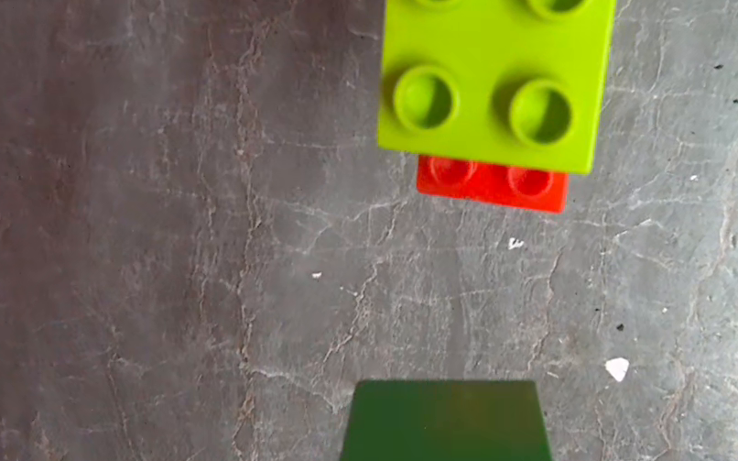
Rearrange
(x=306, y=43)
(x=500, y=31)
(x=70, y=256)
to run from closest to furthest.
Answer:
(x=500, y=31)
(x=306, y=43)
(x=70, y=256)

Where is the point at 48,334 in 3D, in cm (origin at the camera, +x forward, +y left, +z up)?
(29.8, 13.9, -4.1)

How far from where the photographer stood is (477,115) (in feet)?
0.28

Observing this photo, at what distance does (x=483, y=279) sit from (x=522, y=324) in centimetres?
2.2

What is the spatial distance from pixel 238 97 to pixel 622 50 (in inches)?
5.61

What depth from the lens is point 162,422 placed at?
29.4cm

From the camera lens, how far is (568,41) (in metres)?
0.08

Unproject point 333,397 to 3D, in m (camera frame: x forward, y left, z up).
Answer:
(0.266, 0.013, -0.064)

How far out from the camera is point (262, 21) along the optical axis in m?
0.23

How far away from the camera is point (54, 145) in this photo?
270mm

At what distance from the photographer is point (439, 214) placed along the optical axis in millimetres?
232

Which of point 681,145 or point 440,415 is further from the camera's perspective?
point 681,145

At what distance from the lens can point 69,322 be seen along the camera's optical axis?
29.3 cm

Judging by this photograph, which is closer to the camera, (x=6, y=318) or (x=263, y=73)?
(x=263, y=73)

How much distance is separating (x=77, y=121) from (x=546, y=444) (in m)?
0.24

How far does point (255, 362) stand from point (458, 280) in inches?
3.71

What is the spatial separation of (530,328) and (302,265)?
93 mm

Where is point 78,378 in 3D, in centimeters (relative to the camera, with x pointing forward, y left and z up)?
(30.0, 12.7, -6.0)

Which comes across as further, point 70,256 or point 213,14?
point 70,256

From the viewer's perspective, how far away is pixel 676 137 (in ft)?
0.66

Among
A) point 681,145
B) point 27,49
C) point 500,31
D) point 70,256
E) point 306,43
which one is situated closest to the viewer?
point 500,31

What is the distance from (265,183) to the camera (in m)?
0.25

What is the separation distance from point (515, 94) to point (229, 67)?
18.0 cm
